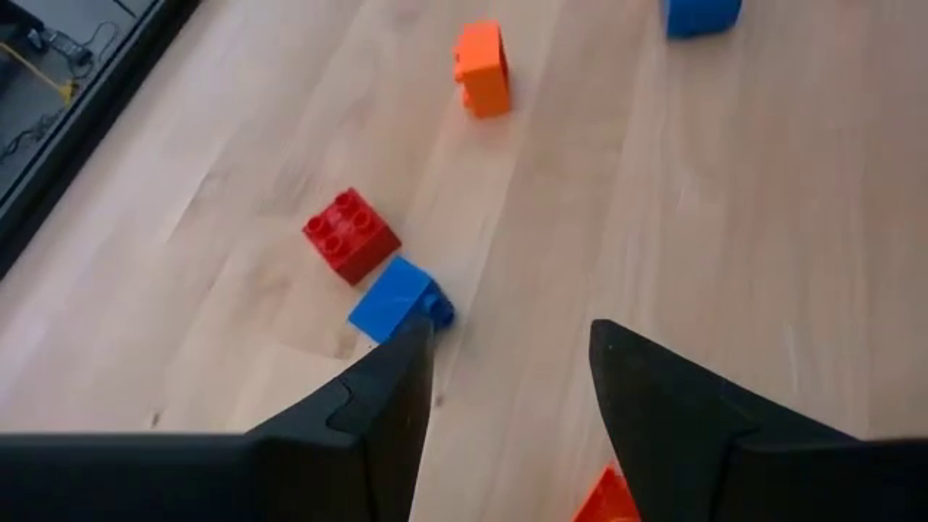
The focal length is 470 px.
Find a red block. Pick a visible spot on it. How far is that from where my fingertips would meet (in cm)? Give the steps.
Where the fingertips would meet: pixel (511, 348), depth ≈ 11.0 cm
Red block: pixel (355, 241), depth ≈ 20.8 cm
Ahead = object depth - fingertip depth = 20.8 - 11.0 = 9.8 cm
Right of the fingertips ≈ -6.0 cm
Down from the fingertips ≈ -3.0 cm
Total distance = √(ahead² + right² + down²) = √(9.8² + (-6.0)² + (-3.0)²) = 11.9 cm
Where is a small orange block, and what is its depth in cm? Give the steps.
Pixel: (482, 70)
Edge pixels: (454, 75), (506, 65)
Apparent size = √((506 - 454)² + (75 - 65)²) = 53 px
Actual size ≈ 2.5 cm
Distance from the camera = focal length · actual size / apparent size = 470 · 2.5 / 53 = 22.2 cm
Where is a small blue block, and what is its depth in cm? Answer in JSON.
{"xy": [403, 292], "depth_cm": 17.6}
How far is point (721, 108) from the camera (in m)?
0.212
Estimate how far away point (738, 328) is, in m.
0.169
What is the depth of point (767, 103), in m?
0.207
